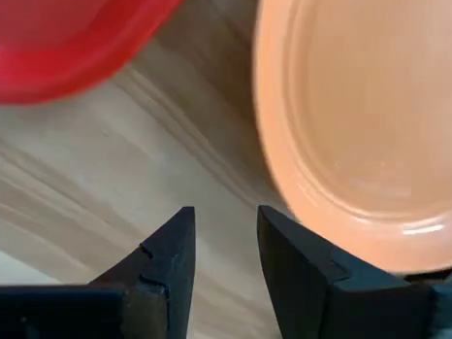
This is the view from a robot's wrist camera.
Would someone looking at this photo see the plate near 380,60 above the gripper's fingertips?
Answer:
yes
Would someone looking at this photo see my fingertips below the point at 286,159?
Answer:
yes
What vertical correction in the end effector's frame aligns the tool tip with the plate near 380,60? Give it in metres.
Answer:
up 0.049 m
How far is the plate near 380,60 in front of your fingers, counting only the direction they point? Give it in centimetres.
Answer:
9.3 cm
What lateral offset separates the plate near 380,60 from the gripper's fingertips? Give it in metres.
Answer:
right 0.095 m
